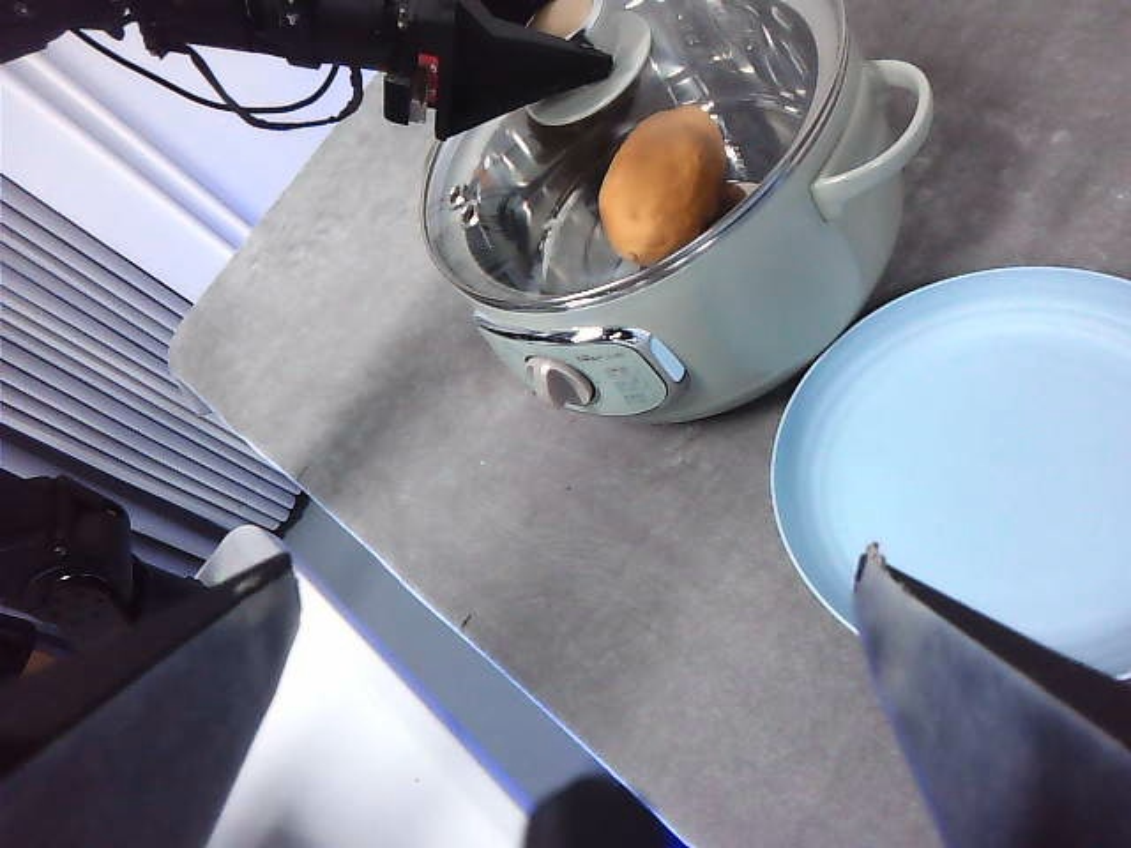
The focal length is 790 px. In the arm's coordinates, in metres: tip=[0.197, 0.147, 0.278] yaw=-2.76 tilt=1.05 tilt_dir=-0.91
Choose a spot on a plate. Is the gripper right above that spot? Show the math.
Plate: pixel (956, 437)
Spot straight below the gripper: (857, 825)
Offset right in the picture: about 0.081 m
Offset up in the picture: about 0.159 m
Picture right, in the arm's axes = (cos(yaw), sin(yaw)) = (cos(-2.76), sin(-2.76)) = (-0.928, -0.372)
Picture up, in the arm's axes = (-sin(yaw), cos(yaw)) = (0.372, -0.928)
Move = offset right * picture right + offset up * picture up = 0.081 * (-0.928, -0.372) + 0.159 * (0.372, -0.928) = (-0.016, -0.178) m
Target = tip + move = (0.197, 0.147) + (-0.016, -0.178) = (0.181, -0.031) m
Distance to move = sqrt((-0.016)^2 + (-0.178)^2) = 0.179 m
Lined up (within 0.02 m)? 0.179 >= 0.02, so no
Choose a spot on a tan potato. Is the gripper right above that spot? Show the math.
Tan potato: pixel (661, 189)
Spot straight below the gripper: (857, 825)
Offset right in the picture: about -0.026 m
Offset up in the picture: about 0.295 m
Picture right, in the arm's axes = (cos(yaw), sin(yaw)) = (cos(-2.76), sin(-2.76)) = (-0.928, -0.372)
Picture up, in the arm's axes = (-sin(yaw), cos(yaw)) = (0.372, -0.928)
Move = offset right * picture right + offset up * picture up = -0.026 * (-0.928, -0.372) + 0.295 * (0.372, -0.928) = (0.134, -0.264) m
Target = tip + move = (0.197, 0.147) + (0.134, -0.264) = (0.331, -0.117) m
Distance to move = sqrt(0.134^2 + (-0.264)^2) = 0.296 m
Lined up (within 0.02 m)? 0.296 >= 0.02, so no
